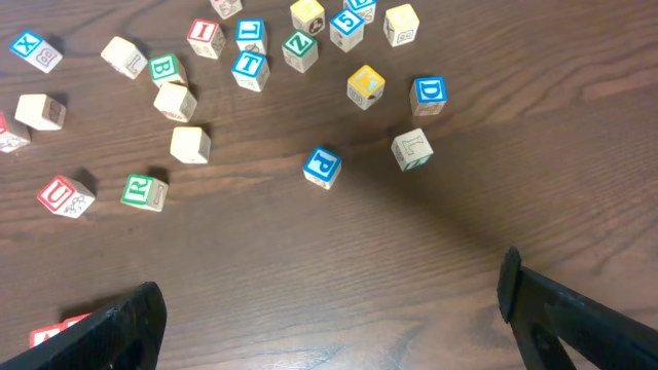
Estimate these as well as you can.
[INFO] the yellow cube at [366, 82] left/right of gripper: right
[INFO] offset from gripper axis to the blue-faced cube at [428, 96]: right by 10.6 cm, then up by 0.9 cm
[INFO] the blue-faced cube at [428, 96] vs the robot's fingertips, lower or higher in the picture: higher
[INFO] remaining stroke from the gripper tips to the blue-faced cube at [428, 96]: 28.9 cm
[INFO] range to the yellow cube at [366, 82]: 36.1 cm
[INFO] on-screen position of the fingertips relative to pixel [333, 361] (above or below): above
